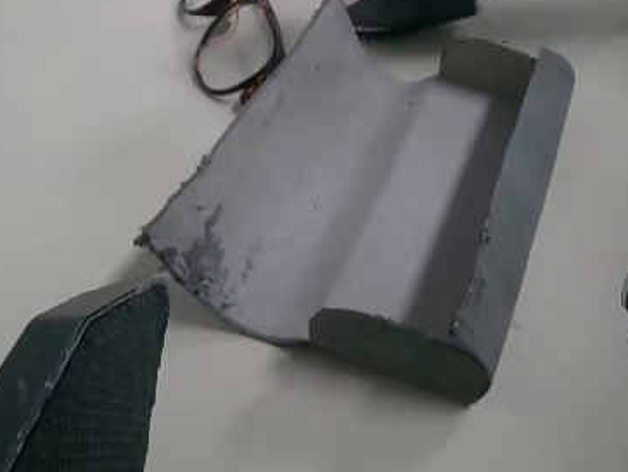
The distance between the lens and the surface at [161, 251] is twenty-four centimetres.
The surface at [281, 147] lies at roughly twenty-eight centimetres from the camera.
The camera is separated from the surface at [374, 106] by thirty-one centimetres.
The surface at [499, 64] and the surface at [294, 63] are nine centimetres apart.
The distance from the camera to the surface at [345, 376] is twenty-two centimetres.
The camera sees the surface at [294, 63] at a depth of thirty centimetres.
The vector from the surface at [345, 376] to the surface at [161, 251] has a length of eight centimetres.
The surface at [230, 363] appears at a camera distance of twenty-three centimetres.
